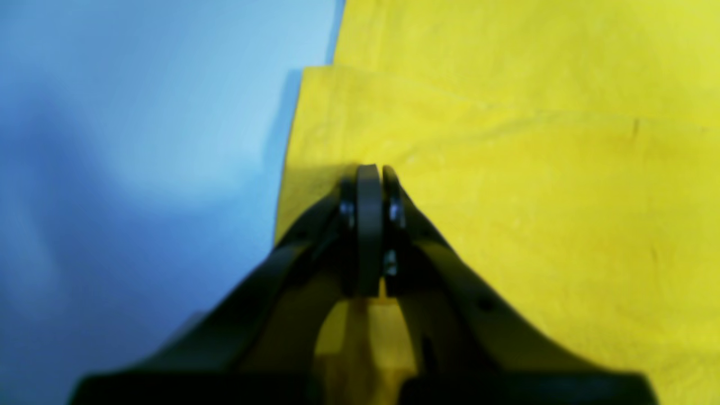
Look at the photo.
(1) Say the depth of the spot at (x=156, y=196).
Solution: 0.126 meters
(2) How far from the camera would you say the spot at (x=689, y=133) is?
Solution: 0.131 meters
(3) How much distance separates the camera from the spot at (x=207, y=293)?
Solution: 0.123 meters
(4) Give me the range from the camera to the spot at (x=582, y=104).
Solution: 0.140 meters
(5) Estimate the distance between the camera and the spot at (x=178, y=211).
Solution: 0.126 meters
(6) Is the spot at (x=283, y=21) less than 0.21 meters from the camera?
Solution: Yes
(7) Where along the depth axis is the spot at (x=174, y=210), counting from the camera?
Solution: 0.126 meters
